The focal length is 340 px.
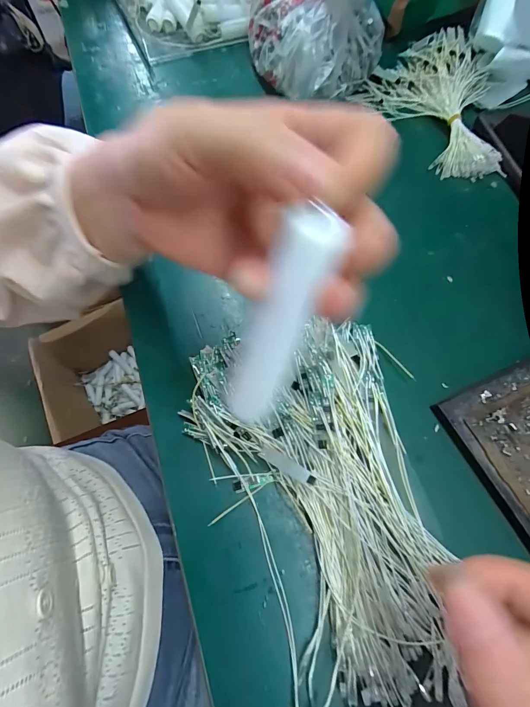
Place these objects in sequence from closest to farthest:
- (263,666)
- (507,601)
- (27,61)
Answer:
(507,601) < (263,666) < (27,61)

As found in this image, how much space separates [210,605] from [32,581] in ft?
0.347

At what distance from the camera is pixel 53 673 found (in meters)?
0.189

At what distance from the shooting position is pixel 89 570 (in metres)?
0.266

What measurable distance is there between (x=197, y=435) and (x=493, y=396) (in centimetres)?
20.9

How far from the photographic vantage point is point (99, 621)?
255 millimetres

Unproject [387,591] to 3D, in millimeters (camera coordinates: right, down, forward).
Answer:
(69, 134, 190)

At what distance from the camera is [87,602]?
255mm

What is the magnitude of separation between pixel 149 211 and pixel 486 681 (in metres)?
0.200

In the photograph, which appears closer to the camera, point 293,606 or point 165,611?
point 293,606

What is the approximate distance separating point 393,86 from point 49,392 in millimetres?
1007

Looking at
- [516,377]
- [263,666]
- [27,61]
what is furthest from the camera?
[27,61]

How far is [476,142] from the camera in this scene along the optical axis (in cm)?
34.9

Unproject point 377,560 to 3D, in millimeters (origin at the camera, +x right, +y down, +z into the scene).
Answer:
(66, 121, 197)

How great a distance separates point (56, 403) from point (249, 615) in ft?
3.094

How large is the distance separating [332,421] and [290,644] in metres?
0.125

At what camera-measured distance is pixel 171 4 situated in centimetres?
45.3

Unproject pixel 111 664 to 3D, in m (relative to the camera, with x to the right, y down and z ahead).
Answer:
(-0.117, 0.238, 0.258)

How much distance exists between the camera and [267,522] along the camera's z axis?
0.700 ft

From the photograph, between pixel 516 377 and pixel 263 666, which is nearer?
pixel 263 666

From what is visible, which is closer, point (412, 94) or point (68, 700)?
point (68, 700)

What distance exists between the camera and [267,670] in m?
0.184

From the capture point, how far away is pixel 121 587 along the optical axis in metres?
0.281
